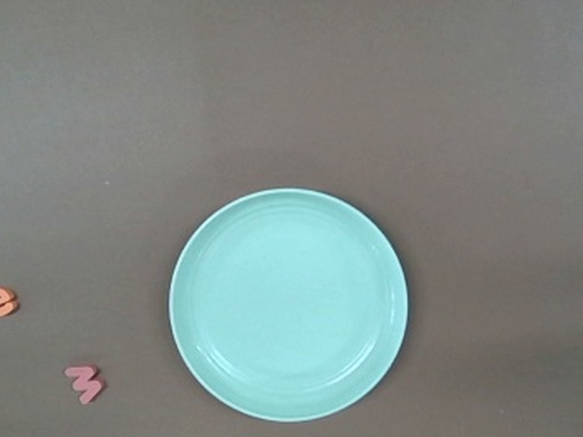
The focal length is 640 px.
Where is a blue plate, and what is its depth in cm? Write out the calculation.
Pixel: (287, 303)
Endpoints: (169, 305), (406, 305)
Size in the image = 406 - 169 = 237 px
True size: about 19.8 cm
Distance = focal length * true size / size in the image = 640 * 19.8 / 237 = 53.5 cm
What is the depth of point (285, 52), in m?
0.530
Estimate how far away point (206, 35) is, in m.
0.529
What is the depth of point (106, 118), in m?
0.540
